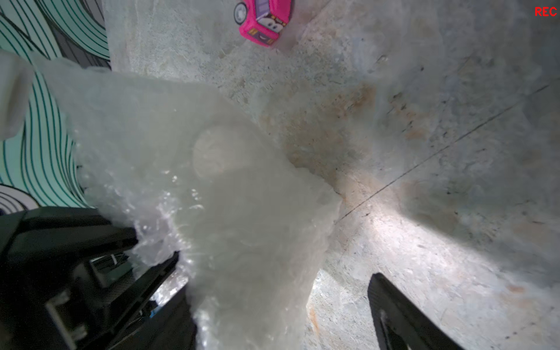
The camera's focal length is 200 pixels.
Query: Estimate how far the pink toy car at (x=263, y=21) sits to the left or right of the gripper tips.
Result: left by 0.014 meters
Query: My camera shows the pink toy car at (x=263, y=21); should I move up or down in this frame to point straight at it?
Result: up
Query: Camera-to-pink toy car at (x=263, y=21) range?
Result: 0.121 meters
